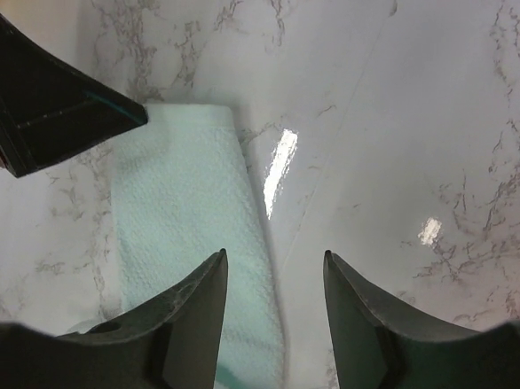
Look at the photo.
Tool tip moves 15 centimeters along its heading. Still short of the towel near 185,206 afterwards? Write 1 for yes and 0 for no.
0
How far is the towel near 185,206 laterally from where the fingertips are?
I'd say 0.07 meters to the left.
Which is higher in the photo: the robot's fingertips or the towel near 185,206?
In the photo, the towel near 185,206 appears higher than the robot's fingertips.
